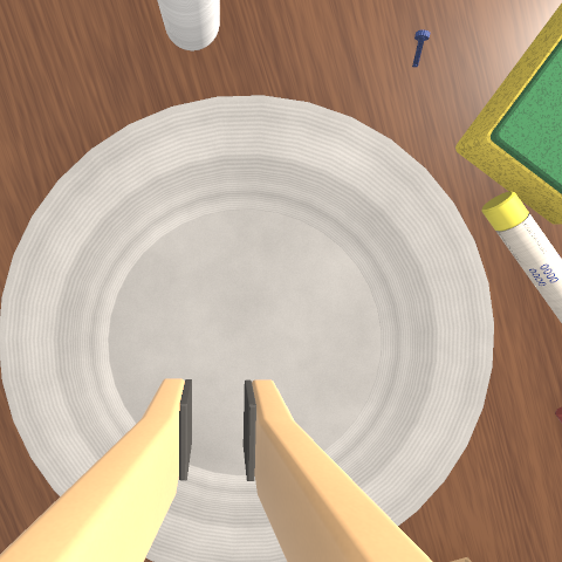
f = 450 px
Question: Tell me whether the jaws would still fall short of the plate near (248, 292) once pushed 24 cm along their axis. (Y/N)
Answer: N

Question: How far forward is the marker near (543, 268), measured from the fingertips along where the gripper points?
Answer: approx. 10 cm

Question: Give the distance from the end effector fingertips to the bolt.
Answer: approx. 22 cm

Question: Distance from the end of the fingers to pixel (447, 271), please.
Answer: approx. 17 cm

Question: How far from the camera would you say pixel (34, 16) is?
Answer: approx. 24 cm

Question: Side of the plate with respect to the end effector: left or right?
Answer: right

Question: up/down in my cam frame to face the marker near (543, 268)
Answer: up

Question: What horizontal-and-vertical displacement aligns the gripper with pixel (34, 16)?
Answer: 10 cm to the left, then 17 cm up

